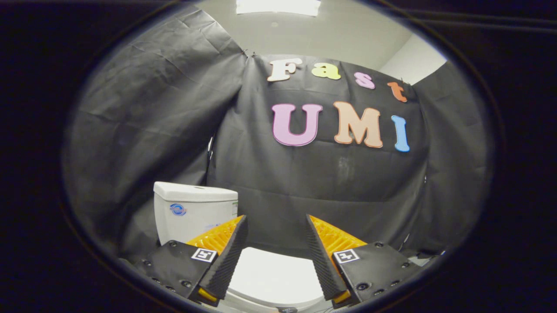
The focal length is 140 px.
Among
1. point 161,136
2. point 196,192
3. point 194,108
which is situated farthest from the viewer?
point 194,108

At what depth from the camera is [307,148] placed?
2.506 ft

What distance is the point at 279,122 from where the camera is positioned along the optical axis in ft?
2.673

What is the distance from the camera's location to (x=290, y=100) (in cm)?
81.8

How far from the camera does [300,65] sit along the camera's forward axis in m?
0.861

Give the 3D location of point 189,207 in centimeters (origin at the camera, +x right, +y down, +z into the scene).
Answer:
(-27.0, 15.0, 33.1)

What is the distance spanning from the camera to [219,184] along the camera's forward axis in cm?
75.3

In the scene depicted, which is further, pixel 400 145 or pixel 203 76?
pixel 400 145

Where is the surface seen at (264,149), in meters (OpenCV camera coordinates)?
(-0.097, -0.084, 0.797)

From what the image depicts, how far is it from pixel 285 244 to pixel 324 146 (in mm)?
663

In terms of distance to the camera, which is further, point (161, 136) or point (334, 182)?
point (334, 182)

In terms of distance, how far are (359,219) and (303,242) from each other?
350 millimetres

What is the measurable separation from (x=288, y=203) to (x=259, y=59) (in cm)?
131.6

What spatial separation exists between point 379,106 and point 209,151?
118.1 cm

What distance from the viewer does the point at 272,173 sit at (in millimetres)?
764

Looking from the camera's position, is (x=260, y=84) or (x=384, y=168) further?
(x=260, y=84)

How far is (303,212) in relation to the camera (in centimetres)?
70.3

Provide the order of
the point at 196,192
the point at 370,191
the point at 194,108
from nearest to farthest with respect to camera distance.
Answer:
1. the point at 196,192
2. the point at 194,108
3. the point at 370,191

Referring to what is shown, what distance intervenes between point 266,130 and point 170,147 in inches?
21.32

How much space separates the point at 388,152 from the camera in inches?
27.81

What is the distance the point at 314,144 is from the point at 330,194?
0.322 m

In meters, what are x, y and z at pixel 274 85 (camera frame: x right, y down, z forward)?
(-0.050, -0.605, 0.853)

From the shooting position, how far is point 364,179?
70.2 centimetres
